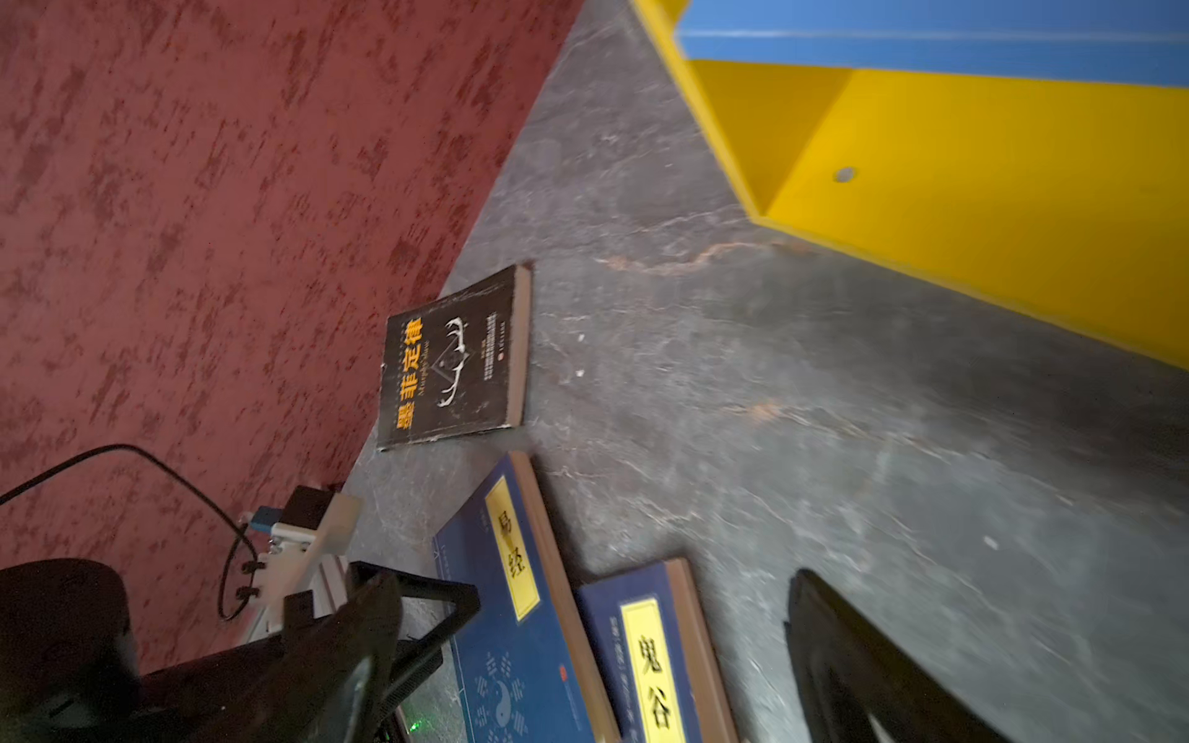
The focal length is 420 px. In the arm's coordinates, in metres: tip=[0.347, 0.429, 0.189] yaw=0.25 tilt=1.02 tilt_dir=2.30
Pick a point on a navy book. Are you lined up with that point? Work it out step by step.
Navy book: pixel (641, 610)
Spot straight below the gripper: (782, 575)
Offset right in the image ≈ -0.075 m
Offset up in the image ≈ -0.019 m
Image right, in the arm's axes = (cos(yaw), sin(yaw)) = (cos(0.25), sin(0.25)) = (0.969, 0.247)
Image up, in the arm's axes = (-sin(yaw), cos(yaw)) = (-0.247, 0.969)
Move = offset right × image right + offset up × image up = -0.075 × (0.969, 0.247) + (-0.019) × (-0.247, 0.969) = (-0.068, -0.037) m
Goal = tip + move = (0.347, 0.429) + (-0.068, -0.037) = (0.279, 0.392) m
Distance to move = √((-0.068)² + (-0.037)²) = 0.077 m
Lined up (within 0.02 m)? 0.077 ≥ 0.02, so no
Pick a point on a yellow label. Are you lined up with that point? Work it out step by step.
Yellow label: pixel (514, 555)
Spot straight below the gripper: (782, 575)
Offset right in the image ≈ -0.177 m
Offset up in the image ≈ 0.007 m
Image right, in the arm's axes = (cos(yaw), sin(yaw)) = (cos(0.25), sin(0.25)) = (0.969, 0.247)
Image up, in the arm's axes = (-sin(yaw), cos(yaw)) = (-0.247, 0.969)
Move = offset right × image right + offset up × image up = -0.177 × (0.969, 0.247) + 0.007 × (-0.247, 0.969) = (-0.173, -0.037) m
Goal = tip + move = (0.347, 0.429) + (-0.173, -0.037) = (0.174, 0.392) m
Distance to move = √((-0.173)² + (-0.037)²) = 0.177 m
Lined up (within 0.02 m)? 0.177 ≥ 0.02, so no
